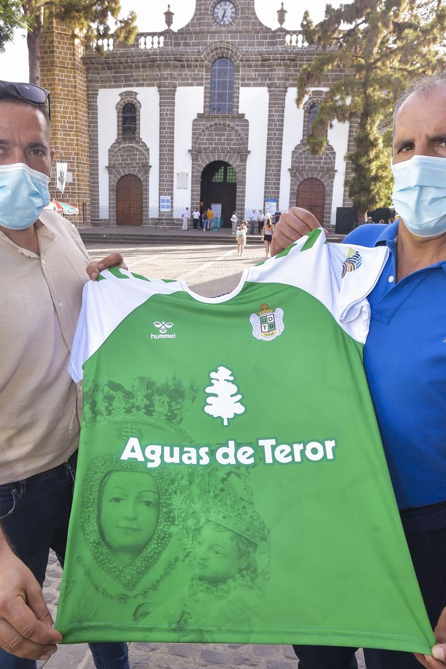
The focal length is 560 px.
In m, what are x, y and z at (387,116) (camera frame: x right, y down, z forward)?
(6.46, -8.59, 22.35)

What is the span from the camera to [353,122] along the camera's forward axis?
87.9 ft

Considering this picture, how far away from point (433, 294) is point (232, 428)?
66 cm

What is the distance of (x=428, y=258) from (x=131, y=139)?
29.2 meters

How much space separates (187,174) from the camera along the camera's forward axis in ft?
94.2

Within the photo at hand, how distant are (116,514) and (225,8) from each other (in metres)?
31.0

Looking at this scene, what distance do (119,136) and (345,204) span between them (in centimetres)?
1192

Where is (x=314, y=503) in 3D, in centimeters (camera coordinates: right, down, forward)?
(24, 45, 151)

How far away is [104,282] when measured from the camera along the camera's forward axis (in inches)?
75.7

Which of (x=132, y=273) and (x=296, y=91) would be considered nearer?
(x=132, y=273)

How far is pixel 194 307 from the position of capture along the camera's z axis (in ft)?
5.93

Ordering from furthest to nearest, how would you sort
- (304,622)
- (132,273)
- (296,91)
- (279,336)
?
1. (296,91)
2. (132,273)
3. (279,336)
4. (304,622)

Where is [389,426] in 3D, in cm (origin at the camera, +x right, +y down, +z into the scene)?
(45, 25, 155)

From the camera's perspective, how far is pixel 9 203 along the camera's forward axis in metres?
1.76

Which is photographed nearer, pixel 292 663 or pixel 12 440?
pixel 12 440

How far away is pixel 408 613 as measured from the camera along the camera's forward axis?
1384 mm

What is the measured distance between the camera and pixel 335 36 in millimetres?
22743

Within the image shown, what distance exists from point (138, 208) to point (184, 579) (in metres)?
29.1

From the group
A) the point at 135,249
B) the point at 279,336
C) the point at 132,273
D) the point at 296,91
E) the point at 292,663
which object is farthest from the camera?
the point at 296,91

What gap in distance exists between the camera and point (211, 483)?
5.12 feet

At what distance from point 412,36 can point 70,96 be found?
49.9 feet

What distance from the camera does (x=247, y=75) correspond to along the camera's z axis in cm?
2750

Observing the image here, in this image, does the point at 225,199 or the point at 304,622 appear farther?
the point at 225,199
